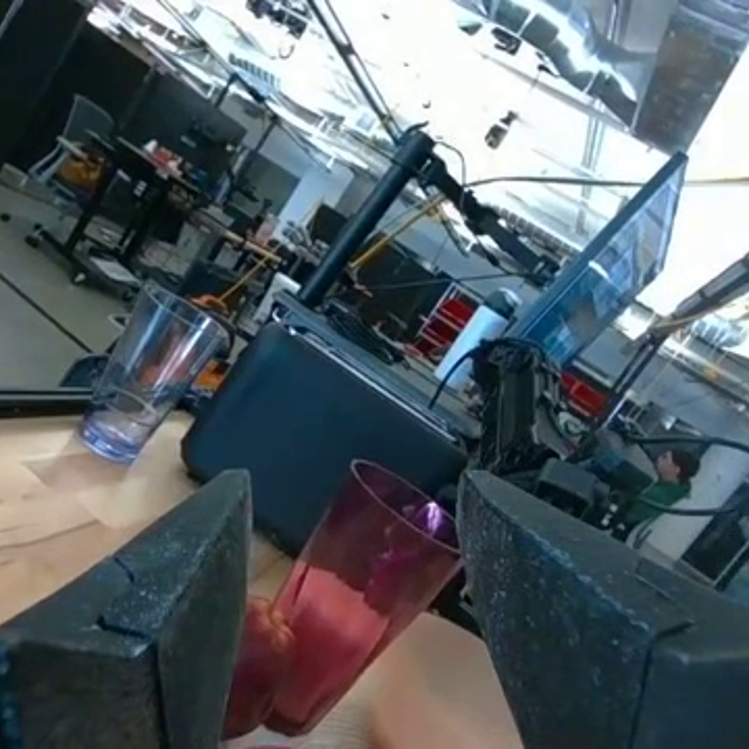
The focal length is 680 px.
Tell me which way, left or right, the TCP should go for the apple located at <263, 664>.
left
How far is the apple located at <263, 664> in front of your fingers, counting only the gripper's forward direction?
roughly 182 mm
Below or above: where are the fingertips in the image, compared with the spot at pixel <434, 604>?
above
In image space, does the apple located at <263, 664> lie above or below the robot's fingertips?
below
